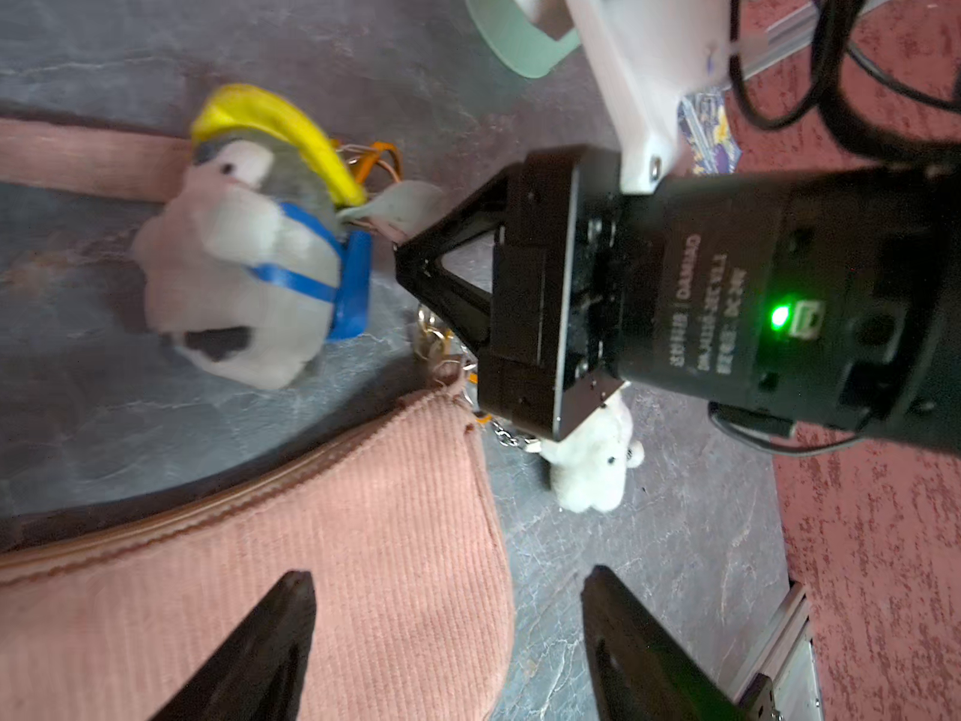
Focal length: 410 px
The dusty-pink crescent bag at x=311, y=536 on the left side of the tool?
Yes.

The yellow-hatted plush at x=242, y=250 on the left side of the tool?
Yes.

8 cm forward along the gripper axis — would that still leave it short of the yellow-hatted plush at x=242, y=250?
No.

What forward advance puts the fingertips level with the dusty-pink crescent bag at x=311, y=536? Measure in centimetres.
Approx. 4.7 cm.

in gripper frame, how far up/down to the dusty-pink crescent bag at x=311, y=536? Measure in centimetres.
Down: 3.8 cm.

